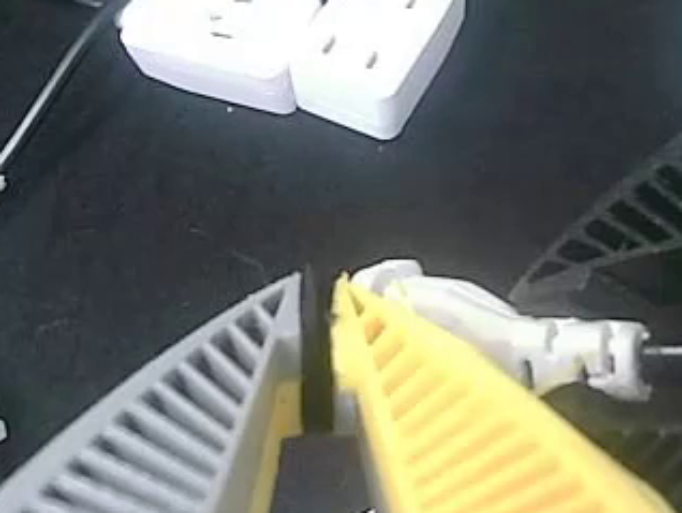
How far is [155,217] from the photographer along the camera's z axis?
0.819 feet

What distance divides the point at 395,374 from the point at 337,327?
1.4cm

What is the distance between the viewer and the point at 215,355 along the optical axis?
0.110 m

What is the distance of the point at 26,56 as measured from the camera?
282 millimetres

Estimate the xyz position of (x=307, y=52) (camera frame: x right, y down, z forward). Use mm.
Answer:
(-8, -51, 240)

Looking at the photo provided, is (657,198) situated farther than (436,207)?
No

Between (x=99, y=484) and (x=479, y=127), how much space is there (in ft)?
0.566

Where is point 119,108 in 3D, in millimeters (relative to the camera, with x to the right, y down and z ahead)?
(-60, -40, 268)

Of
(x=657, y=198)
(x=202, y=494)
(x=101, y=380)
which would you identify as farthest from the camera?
(x=101, y=380)

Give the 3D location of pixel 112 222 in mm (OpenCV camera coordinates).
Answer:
(-57, -9, 251)

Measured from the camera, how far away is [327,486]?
8.28 inches

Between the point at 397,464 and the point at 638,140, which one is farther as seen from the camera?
the point at 638,140

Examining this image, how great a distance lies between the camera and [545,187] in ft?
0.766

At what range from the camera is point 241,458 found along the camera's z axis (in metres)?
0.097

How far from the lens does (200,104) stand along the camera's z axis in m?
0.264

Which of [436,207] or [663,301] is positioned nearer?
[663,301]

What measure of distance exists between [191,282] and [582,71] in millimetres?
112

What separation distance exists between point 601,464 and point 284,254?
0.156 metres

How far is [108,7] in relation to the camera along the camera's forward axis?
0.279 meters

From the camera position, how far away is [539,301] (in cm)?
13.5

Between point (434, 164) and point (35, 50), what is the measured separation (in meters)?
0.124

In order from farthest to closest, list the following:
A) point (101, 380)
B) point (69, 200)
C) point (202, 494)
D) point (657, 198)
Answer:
point (69, 200) > point (101, 380) > point (657, 198) > point (202, 494)
